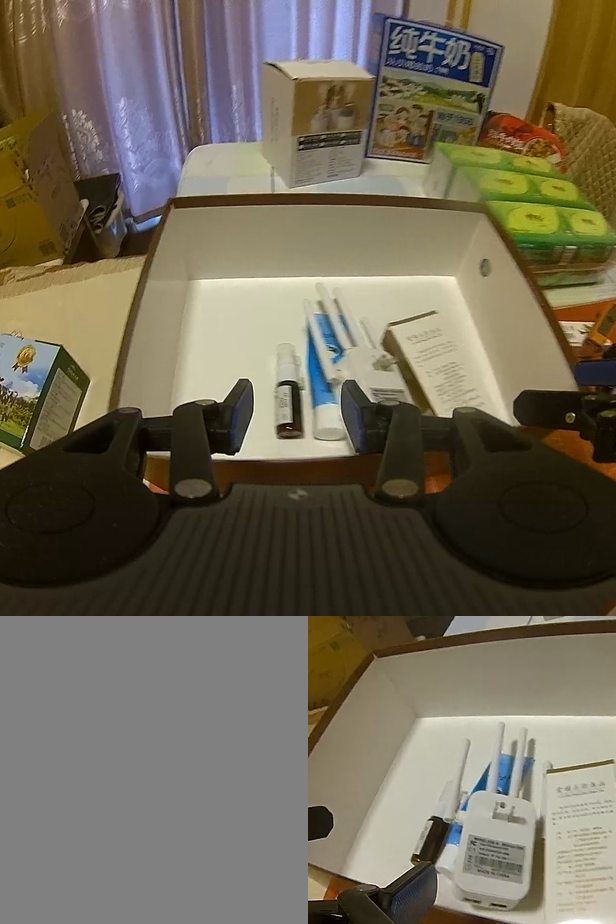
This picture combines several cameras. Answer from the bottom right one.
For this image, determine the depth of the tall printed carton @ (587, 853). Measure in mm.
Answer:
Depth: 257 mm.
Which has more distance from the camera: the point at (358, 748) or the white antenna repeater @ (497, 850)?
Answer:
The point at (358, 748) is deeper.
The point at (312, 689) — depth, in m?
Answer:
The camera is 1.272 m from the point at (312, 689).
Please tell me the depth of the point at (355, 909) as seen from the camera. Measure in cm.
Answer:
About 8.6 cm.
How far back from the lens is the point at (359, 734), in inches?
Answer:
I'd estimate 16.5 in.
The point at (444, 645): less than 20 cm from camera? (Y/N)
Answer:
N
